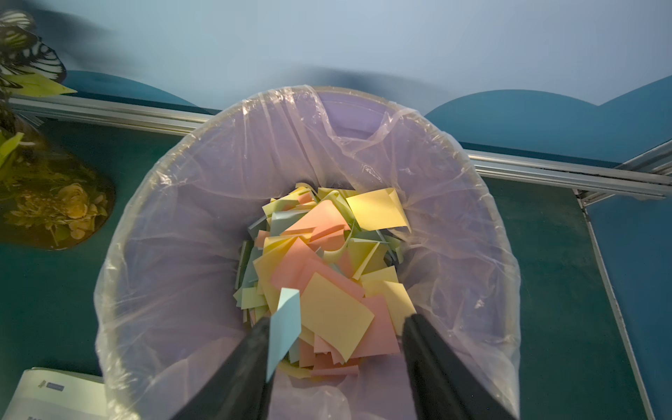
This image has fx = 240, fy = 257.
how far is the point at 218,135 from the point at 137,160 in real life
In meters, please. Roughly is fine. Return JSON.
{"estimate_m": 0.41}
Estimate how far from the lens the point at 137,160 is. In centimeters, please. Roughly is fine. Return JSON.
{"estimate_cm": 46}
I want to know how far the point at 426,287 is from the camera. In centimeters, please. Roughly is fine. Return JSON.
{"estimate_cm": 21}
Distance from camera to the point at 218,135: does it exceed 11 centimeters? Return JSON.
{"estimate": true}
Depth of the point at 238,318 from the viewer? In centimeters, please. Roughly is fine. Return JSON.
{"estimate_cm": 24}
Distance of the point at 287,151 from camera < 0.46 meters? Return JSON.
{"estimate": true}
